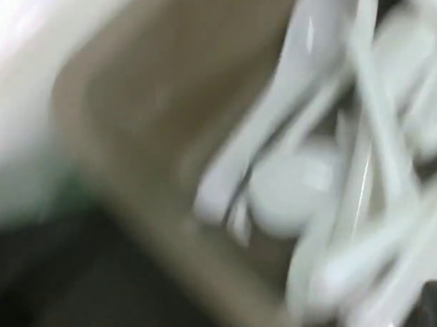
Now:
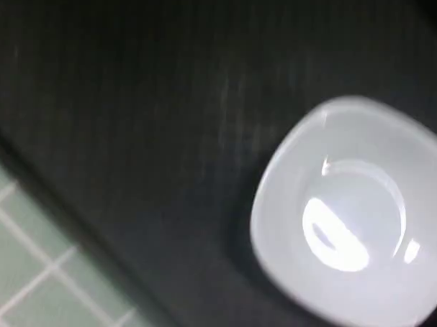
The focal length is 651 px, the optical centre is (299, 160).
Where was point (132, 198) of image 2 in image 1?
out of view
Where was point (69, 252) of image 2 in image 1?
out of view
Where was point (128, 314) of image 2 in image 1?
out of view
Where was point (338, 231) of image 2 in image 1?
out of view
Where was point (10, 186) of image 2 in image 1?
out of view
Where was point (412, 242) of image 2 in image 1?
out of view
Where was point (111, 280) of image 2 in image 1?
out of view
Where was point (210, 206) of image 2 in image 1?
out of view
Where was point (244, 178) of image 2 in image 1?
out of view
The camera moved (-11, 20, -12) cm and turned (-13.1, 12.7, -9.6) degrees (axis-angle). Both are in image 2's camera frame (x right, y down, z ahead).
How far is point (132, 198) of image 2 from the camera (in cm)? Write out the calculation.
In image 1: out of view, so can't triangulate
Depth by eye ~ 37.3 cm
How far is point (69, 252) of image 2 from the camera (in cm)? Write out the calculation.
In image 1: out of view, so can't triangulate
Depth by eye ~ 36.2 cm
